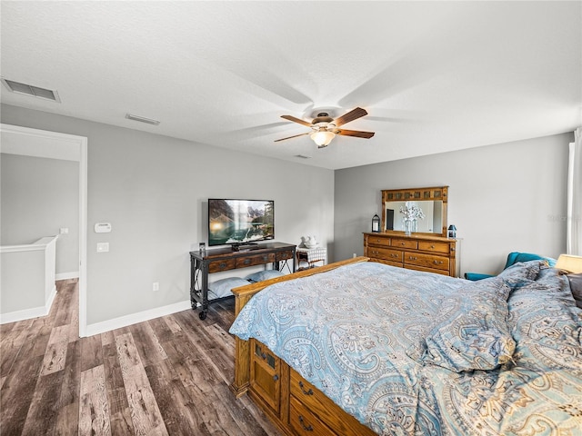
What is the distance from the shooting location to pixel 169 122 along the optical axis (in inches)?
116

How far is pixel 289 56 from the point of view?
5.53 feet

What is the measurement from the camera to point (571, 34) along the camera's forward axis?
1.43 meters

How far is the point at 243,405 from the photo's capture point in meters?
1.92

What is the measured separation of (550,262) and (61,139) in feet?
19.3

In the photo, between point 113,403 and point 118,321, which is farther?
point 118,321

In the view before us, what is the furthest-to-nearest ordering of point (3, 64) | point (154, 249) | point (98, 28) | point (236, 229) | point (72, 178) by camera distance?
1. point (72, 178)
2. point (236, 229)
3. point (154, 249)
4. point (3, 64)
5. point (98, 28)

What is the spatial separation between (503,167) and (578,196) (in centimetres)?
99

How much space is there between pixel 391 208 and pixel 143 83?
4.66m

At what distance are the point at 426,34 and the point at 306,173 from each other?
416 cm

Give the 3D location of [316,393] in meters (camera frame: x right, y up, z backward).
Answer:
(0.16, -1.06, -1.43)

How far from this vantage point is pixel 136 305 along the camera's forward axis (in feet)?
10.9

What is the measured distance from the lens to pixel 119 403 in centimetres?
192

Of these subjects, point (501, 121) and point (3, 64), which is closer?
point (3, 64)

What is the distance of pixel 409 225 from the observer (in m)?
4.78

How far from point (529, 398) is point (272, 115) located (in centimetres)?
282

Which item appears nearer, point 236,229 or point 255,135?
point 255,135

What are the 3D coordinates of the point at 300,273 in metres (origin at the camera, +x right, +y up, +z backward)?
(0.10, -0.61, -2.59)

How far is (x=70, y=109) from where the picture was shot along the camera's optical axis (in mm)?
2602

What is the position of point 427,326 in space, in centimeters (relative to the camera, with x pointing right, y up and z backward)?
(82, -65, -143)

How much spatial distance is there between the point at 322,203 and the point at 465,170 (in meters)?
2.97

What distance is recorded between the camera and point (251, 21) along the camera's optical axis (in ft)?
4.52

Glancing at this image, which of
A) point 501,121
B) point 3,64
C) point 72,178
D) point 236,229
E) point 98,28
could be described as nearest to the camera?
point 98,28
